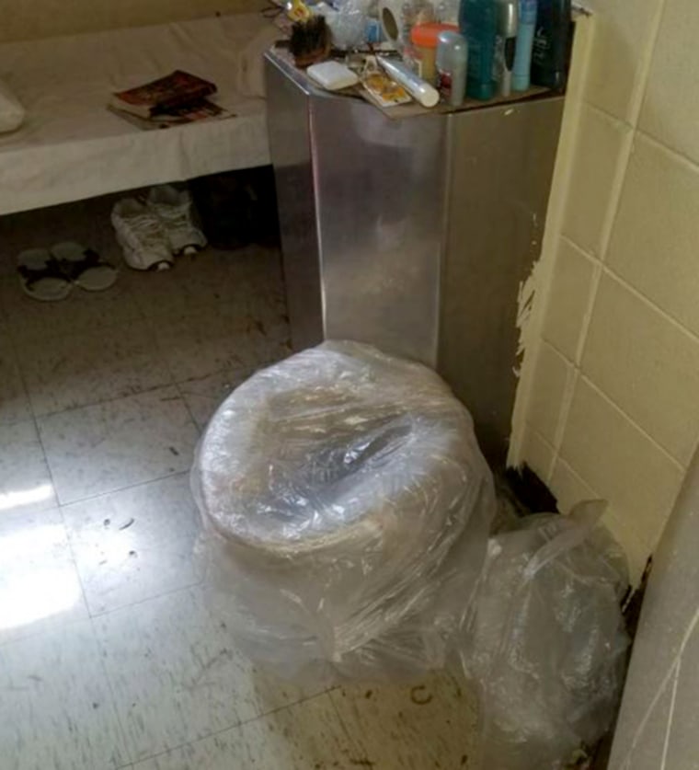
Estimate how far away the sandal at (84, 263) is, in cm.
230.5
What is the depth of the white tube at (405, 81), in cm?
113.4
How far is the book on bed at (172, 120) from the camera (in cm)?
206.6
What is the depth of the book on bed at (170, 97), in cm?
215.8
